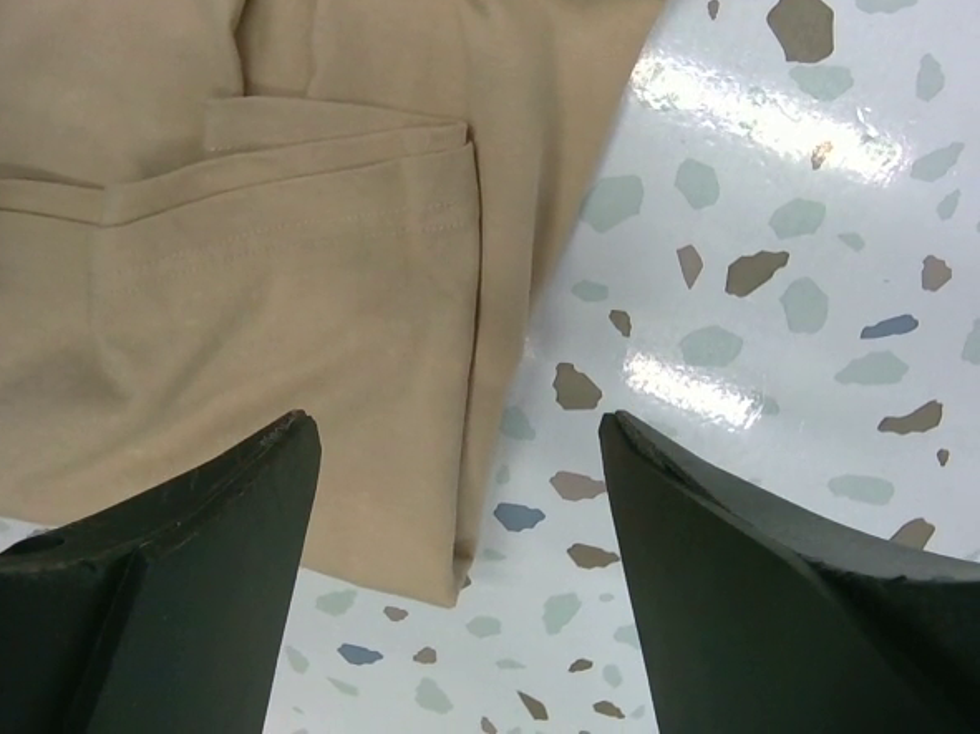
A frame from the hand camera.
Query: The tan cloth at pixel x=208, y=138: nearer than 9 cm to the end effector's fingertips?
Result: no
